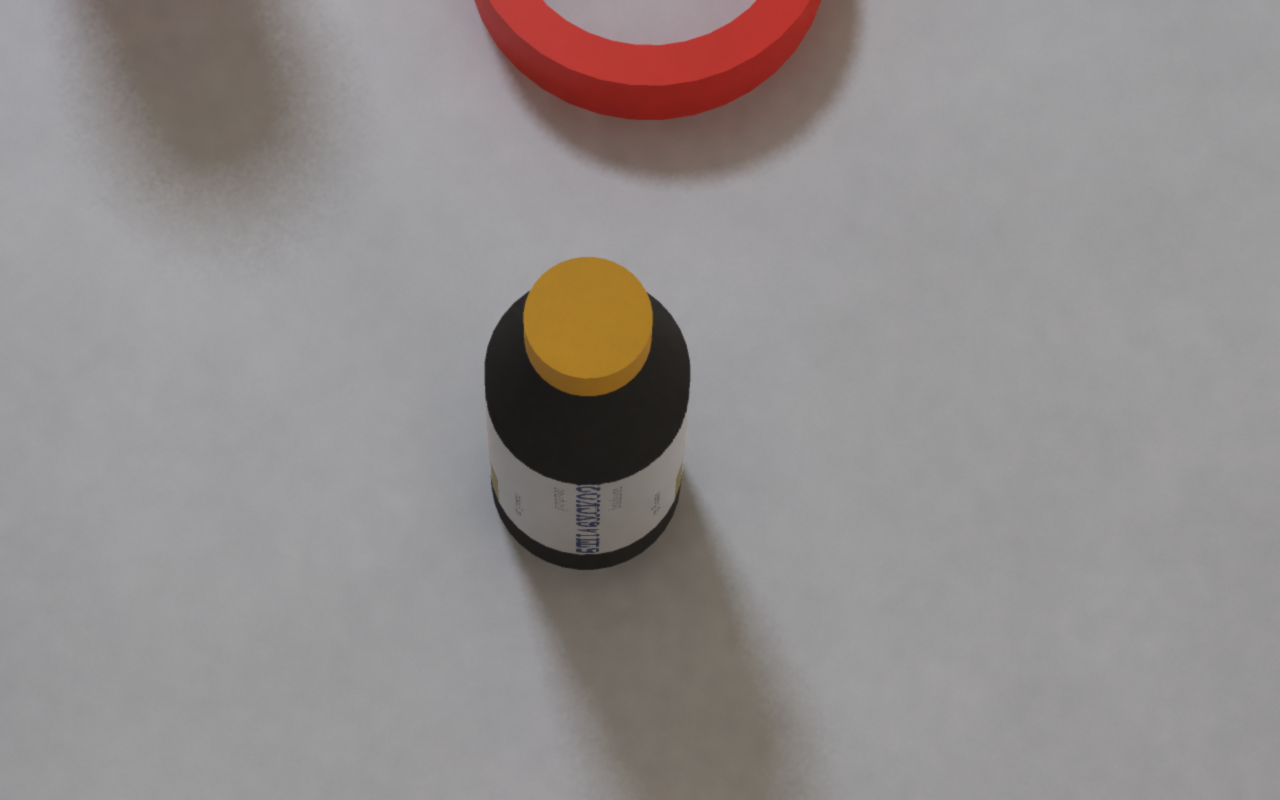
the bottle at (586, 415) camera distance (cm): 92.7
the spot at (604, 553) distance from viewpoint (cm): 101.1
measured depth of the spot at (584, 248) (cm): 105.2
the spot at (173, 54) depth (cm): 106.8
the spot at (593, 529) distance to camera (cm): 98.8
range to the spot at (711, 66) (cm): 104.3
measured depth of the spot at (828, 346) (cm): 104.5
